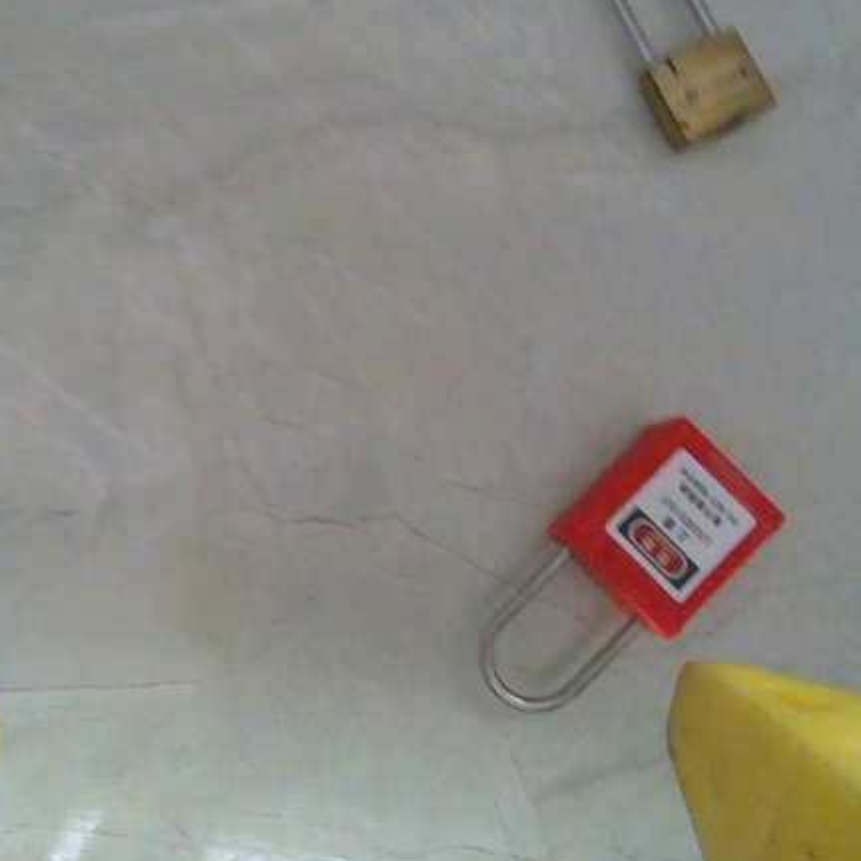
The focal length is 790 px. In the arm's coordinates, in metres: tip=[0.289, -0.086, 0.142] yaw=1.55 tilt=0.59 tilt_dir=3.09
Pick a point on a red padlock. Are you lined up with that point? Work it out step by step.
Red padlock: at (668, 525)
Going straight down, the gripper lands at: (317, 599)
Error right in the image ~ 0.091 m
Error up in the image ~ 0.020 m
Image right, in the arm's axes = (cos(yaw), sin(yaw)) = (cos(1.55), sin(1.55)) = (0.021, 1.000)
Image up, in the arm's axes = (-sin(yaw), cos(yaw)) = (-1.000, 0.021)
Move = error right * image right + error up * image up = 0.091 * (0.021, 1.000) + 0.020 * (-1.000, 0.021) = (-0.018, 0.091) m
Goal = tip + move = (0.289, -0.086) + (-0.018, 0.091) = (0.271, 0.005) m
Length of the move = sqrt((-0.018)**2 + 0.091**2) = 0.093 m
Lined up (within 0.02 m)? 0.093 >= 0.02, so no
